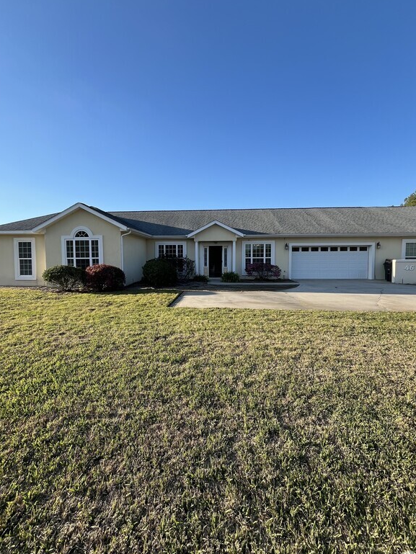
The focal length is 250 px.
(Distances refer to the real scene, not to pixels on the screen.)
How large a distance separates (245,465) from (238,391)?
109cm

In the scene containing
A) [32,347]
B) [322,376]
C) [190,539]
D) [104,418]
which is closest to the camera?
[190,539]

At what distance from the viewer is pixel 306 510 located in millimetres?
1883

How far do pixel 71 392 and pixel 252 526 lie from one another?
2.53 m

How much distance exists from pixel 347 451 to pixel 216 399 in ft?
4.60

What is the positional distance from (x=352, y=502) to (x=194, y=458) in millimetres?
1251

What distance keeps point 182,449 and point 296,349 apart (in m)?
2.92

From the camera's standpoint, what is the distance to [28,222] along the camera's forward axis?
552 inches

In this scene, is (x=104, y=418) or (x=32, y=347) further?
(x=32, y=347)

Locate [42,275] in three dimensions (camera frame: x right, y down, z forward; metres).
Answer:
(-8.50, -0.07, 12.70)

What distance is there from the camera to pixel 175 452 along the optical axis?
92.0 inches

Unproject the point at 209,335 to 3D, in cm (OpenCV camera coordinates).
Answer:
(2, 123, 534)

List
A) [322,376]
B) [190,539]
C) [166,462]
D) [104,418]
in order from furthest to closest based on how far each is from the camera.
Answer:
[322,376] → [104,418] → [166,462] → [190,539]

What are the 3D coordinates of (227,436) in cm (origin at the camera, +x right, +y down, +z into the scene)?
(19, 160, 256)

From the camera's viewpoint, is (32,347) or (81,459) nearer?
(81,459)

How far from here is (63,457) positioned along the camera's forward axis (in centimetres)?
227

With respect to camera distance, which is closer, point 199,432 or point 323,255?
point 199,432

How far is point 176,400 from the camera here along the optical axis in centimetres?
309

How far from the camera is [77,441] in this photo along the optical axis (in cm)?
243

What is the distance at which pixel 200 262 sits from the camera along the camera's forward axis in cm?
1627

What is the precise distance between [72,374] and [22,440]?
1260 millimetres

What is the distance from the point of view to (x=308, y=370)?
3.86 meters

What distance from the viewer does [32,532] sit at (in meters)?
1.68
